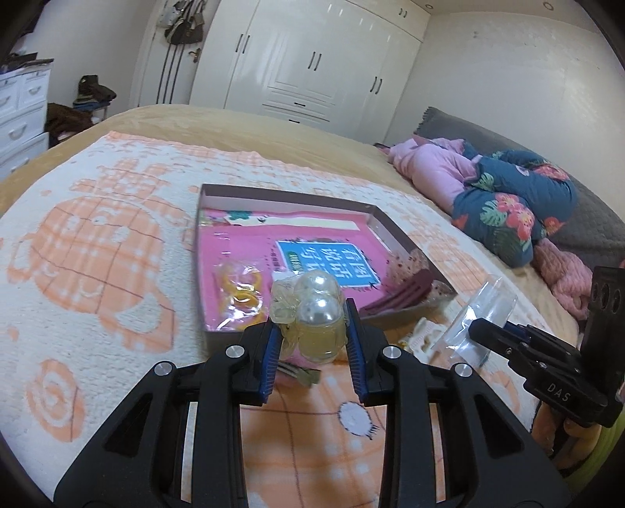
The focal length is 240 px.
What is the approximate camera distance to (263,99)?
7.096 ft

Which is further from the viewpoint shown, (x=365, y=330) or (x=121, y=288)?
(x=121, y=288)

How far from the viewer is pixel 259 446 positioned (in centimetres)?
11.1

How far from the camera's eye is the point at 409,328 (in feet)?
0.83

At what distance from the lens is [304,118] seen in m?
2.41

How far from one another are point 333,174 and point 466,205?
0.47m

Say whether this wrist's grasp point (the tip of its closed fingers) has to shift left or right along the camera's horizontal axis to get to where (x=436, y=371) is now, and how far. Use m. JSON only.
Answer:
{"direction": "right", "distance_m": 0.045}

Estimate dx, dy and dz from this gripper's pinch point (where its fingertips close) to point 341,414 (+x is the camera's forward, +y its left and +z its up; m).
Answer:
(0.018, -0.022, -0.089)

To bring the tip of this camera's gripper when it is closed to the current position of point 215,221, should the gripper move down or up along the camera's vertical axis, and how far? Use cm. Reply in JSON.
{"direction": "up", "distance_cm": 7.0}

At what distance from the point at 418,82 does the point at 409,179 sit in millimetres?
2118

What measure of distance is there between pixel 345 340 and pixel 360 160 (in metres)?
1.06

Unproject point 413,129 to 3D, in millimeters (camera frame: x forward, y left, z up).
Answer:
(2304, -1132, 1344)

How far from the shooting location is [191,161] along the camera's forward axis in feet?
1.40

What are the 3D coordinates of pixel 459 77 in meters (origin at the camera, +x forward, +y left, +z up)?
(1.602, -1.473, 1.708)

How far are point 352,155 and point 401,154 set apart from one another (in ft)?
1.01

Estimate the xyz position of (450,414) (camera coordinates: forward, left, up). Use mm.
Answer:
(53, -43, -52)

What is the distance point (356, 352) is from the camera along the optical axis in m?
0.08

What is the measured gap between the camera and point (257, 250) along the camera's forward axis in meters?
0.28

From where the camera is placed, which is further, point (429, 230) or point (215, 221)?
point (429, 230)

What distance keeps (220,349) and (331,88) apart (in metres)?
2.82

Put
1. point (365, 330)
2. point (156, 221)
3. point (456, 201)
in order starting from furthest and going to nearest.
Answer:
point (456, 201), point (156, 221), point (365, 330)

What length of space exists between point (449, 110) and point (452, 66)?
22.98 inches

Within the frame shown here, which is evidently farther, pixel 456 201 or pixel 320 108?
pixel 320 108

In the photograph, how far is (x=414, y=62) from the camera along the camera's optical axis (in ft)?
7.05

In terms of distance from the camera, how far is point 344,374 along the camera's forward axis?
182 millimetres

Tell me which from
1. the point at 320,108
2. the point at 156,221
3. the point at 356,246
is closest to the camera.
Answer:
the point at 156,221

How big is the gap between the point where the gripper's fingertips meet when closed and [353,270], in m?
0.18
